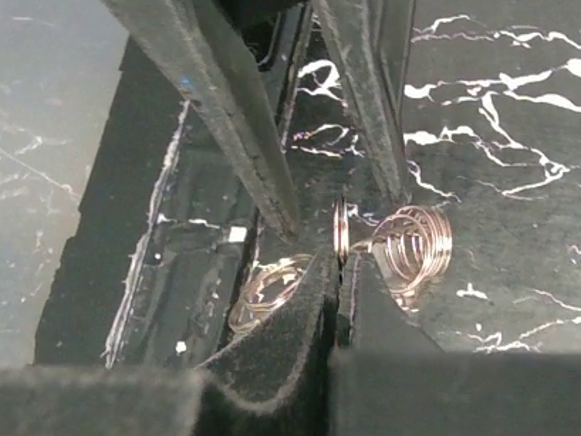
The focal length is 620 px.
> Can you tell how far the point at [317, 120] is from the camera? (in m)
0.402 metres
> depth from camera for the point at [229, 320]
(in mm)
379 millimetres
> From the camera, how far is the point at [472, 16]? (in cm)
39.5 centimetres
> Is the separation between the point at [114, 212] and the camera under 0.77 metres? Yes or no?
Yes
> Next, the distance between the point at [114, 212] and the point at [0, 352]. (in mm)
108 millimetres
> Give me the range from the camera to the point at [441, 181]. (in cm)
36.7 centimetres
